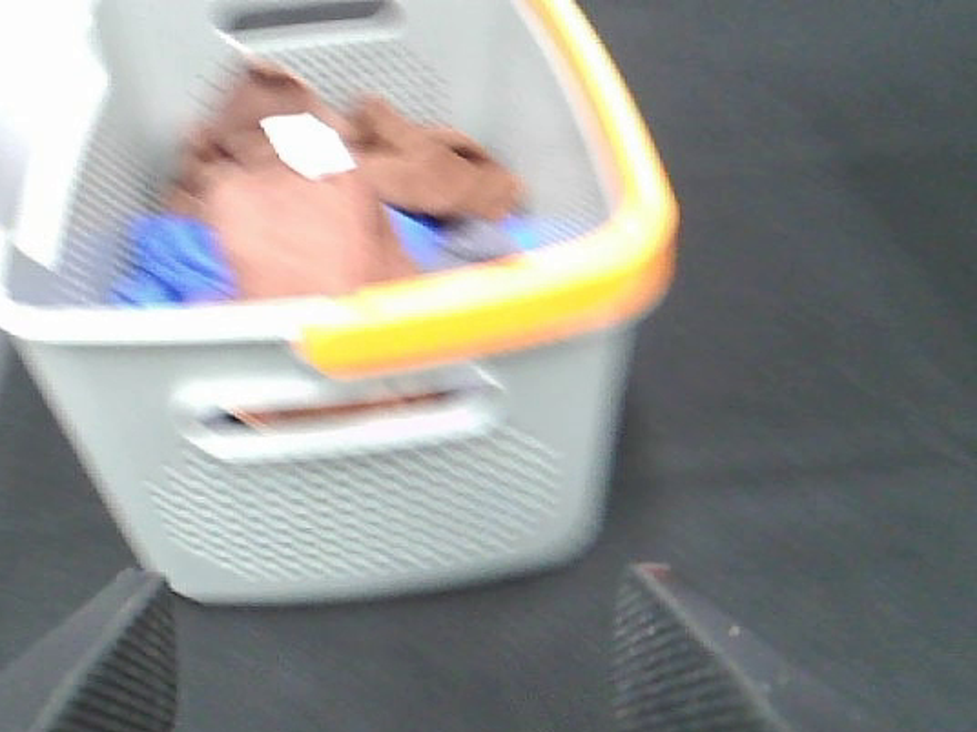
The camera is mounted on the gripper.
<question>Need to know: does aligning with the towel seen at 301,210 require a leftward move of the jaws?</question>
<answer>yes</answer>
<question>How far would the fingers have to move in a straight line to touch the basket seen at 359,494? [meters]</question>
<answer>0.258 m</answer>
<question>gripper to the blue cloth seen at 175,255: go left or go right?</question>
<answer>left</answer>
